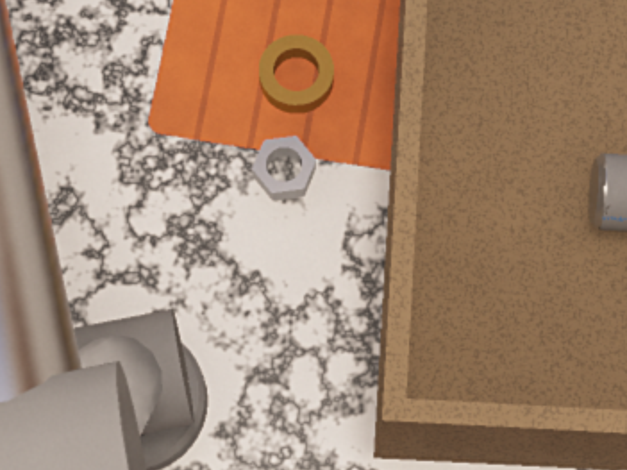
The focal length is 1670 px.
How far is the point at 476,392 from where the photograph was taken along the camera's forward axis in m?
1.133

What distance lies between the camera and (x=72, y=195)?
3.848 feet

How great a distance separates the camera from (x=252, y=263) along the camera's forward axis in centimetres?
116.0

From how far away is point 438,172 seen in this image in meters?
1.173

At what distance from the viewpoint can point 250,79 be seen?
3.911ft

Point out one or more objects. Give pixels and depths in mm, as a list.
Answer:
- nut (279, 151): 1164 mm
